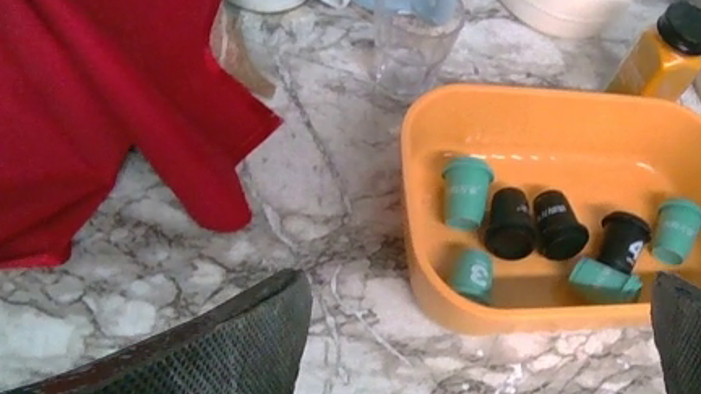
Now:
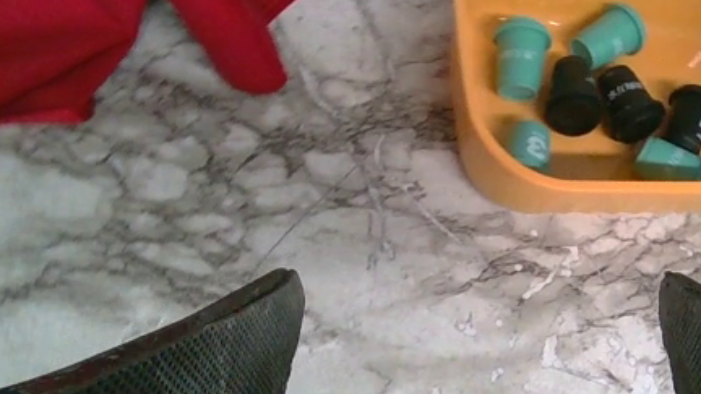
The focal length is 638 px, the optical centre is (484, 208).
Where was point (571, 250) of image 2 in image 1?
[515, 368]
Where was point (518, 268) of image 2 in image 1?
[465, 387]
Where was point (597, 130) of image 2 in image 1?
[534, 253]
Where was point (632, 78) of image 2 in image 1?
[564, 203]
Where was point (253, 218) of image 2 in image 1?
hidden
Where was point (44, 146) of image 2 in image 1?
[22, 288]
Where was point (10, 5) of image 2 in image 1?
[0, 162]
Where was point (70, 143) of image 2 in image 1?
[47, 284]
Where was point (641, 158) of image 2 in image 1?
[575, 277]
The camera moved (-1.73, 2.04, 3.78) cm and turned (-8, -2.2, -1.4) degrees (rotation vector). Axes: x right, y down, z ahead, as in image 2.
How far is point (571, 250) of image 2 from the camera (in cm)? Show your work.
Match in image 1: (515, 368)
Lens distortion: small
With the camera's turn undone = (515, 368) rotated by (8, 2.2, 1.4) degrees = (536, 277)
Disparity in x = 536 − 571 = -35 px
Pixels from centre = 536 − 484 = 52 px
Depth = (focal length × move right − pixels from centre × move ahead) ÷ disparity = (638 × (-1.73) − 52 × 3.78) ÷ (-35) = (-1103.74 − 196.56) ÷ (-35) = -1300.3 ÷ (-35) = 37.2 cm
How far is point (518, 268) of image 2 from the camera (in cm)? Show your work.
Match in image 1: (465, 387)
Lens distortion: small
With the camera's turn undone = (465, 387) rotated by (8, 2.2, 1.4) degrees = (487, 294)
Disparity in x = 487 − 518 = -31 px
Pixels from centre = 487 − 484 = 3 px
Depth = (focal length × move right − pixels from centre × move ahead) ÷ disparity = (638 × (-1.73) − 3 × 3.78) ÷ (-31) = (-1103.74 − 11.34) ÷ (-31) = -1115.08 ÷ (-31) = 36.0 cm
